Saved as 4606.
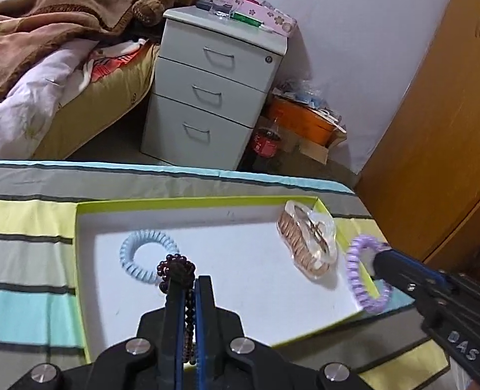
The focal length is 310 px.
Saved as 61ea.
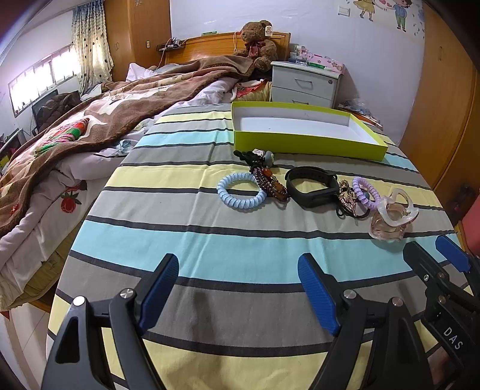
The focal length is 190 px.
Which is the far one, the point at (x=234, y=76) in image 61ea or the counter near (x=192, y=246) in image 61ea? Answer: point at (x=234, y=76) in image 61ea
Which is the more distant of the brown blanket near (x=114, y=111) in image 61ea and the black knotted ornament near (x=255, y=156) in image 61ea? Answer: brown blanket
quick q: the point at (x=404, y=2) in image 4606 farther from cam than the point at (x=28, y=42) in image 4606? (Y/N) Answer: Y.
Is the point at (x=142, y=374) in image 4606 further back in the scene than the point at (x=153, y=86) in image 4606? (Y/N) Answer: N.
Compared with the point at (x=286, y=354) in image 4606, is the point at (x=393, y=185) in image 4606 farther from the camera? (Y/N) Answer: Y.
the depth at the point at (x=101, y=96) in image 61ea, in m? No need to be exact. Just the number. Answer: 1.16
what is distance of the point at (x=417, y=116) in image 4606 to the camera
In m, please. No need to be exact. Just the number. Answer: 1.08
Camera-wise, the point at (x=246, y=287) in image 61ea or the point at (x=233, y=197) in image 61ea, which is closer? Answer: point at (x=246, y=287) in image 61ea
